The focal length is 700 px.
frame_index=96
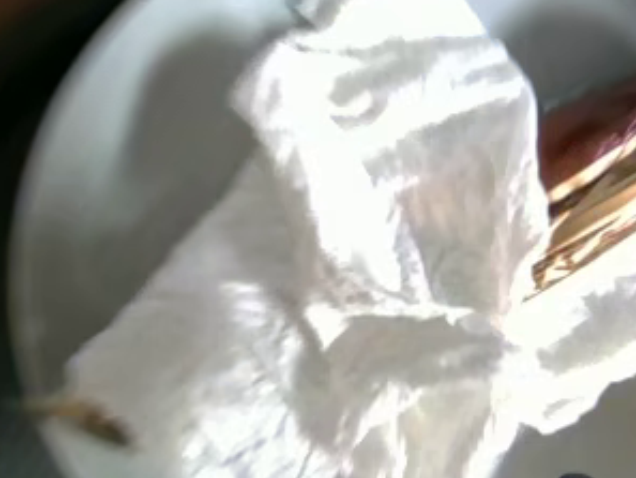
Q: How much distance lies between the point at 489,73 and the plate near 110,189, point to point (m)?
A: ~0.095 m.
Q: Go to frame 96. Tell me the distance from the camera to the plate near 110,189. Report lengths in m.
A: ~0.172 m.
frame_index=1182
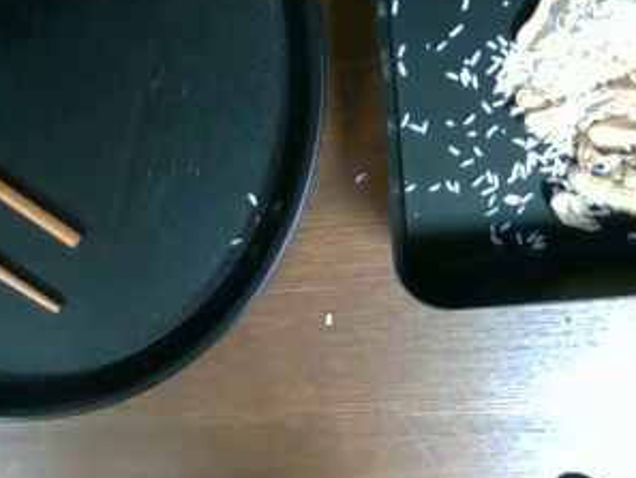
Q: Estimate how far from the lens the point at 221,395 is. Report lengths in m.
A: ~0.382 m.
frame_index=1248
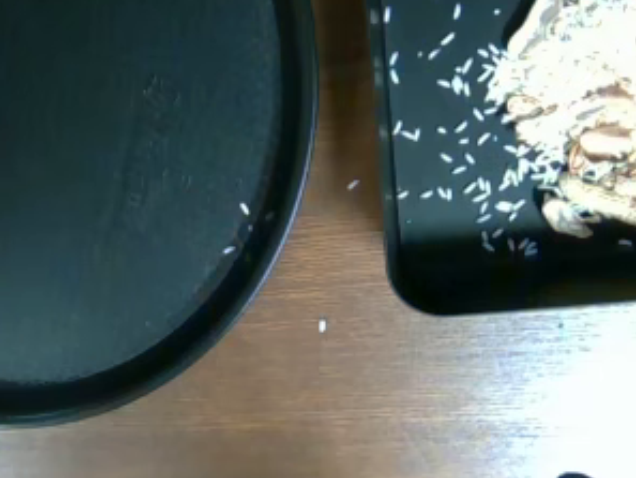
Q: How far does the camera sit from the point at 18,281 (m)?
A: ~0.357 m.
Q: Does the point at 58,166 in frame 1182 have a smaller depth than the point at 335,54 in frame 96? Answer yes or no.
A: No.
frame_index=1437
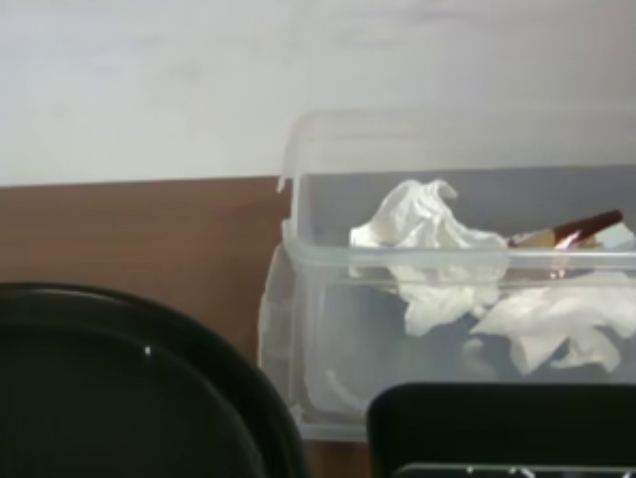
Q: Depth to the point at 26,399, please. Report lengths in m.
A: ~0.356 m.
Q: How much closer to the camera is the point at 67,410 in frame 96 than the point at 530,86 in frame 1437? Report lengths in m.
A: 0.436 m.
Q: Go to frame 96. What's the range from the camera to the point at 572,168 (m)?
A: ~0.171 m.
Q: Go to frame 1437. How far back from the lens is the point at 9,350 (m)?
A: ~0.393 m.
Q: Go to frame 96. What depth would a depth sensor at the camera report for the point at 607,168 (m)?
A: ~0.175 m.
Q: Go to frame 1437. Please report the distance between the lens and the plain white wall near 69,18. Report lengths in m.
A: ~0.555 m.
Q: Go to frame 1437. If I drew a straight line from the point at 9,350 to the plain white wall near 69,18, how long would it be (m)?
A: ~0.298 m.
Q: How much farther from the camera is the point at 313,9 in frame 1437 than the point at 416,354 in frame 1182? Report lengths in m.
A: 0.192 m.
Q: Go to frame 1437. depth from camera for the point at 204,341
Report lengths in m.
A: ~0.370 m.
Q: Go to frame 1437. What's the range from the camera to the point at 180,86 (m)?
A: ~0.588 m.
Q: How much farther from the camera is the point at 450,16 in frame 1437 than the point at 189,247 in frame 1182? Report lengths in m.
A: 0.224 m.
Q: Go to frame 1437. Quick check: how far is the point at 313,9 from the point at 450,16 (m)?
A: ~0.108 m.
